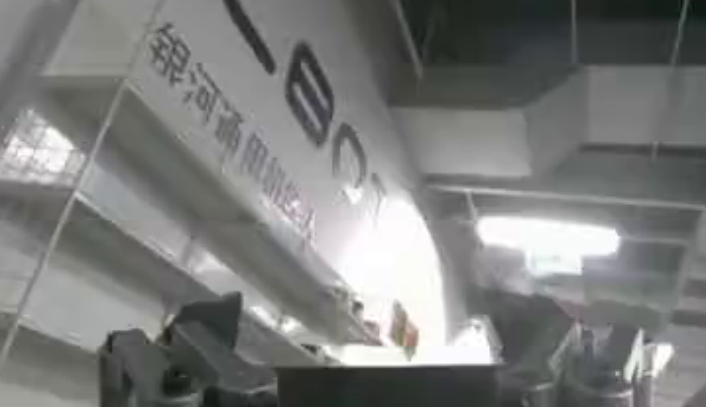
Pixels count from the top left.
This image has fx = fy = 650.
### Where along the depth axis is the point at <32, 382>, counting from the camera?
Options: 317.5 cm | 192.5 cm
192.5 cm

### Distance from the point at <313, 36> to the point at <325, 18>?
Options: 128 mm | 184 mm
184 mm

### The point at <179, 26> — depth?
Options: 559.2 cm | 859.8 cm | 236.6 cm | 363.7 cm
236.6 cm

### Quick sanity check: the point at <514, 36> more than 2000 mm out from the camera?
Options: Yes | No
Yes

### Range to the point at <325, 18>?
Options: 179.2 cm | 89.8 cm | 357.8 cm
357.8 cm

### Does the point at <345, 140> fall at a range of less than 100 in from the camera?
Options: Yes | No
No

